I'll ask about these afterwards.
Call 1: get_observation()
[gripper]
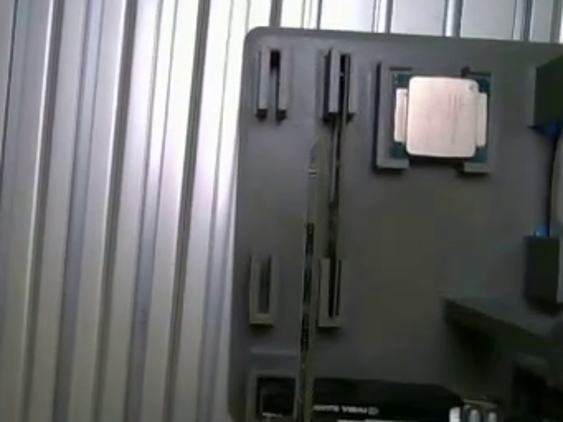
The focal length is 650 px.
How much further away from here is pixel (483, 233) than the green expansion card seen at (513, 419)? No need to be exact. approx. 7 cm
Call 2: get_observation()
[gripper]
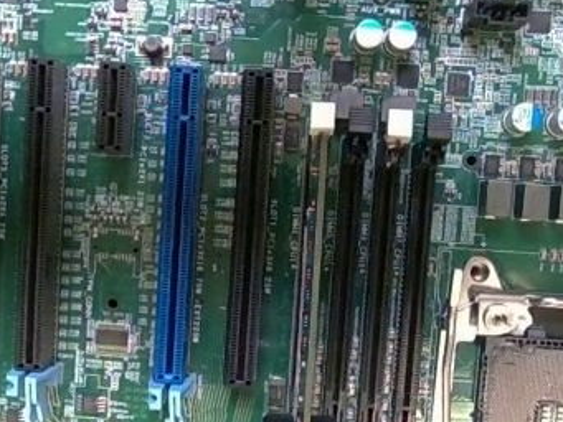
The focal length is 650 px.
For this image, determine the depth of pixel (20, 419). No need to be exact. approx. 19 cm
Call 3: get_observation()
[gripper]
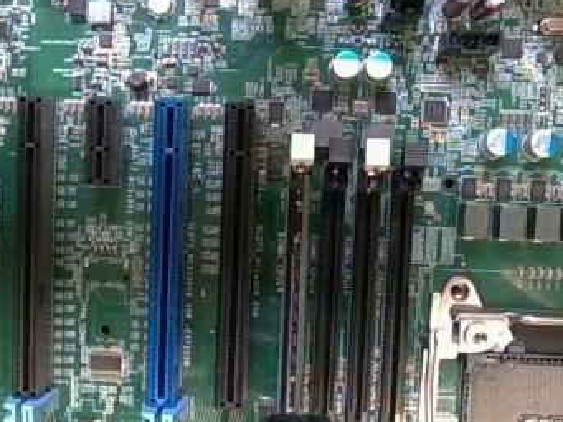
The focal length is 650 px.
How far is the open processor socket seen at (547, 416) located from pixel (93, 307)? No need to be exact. approx. 14 cm
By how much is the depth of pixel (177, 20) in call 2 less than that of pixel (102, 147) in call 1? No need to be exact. 16 cm
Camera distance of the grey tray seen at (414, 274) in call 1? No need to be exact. approx. 36 cm
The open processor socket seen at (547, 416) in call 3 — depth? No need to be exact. approx. 20 cm
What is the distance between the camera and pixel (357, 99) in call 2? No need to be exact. approx. 19 cm
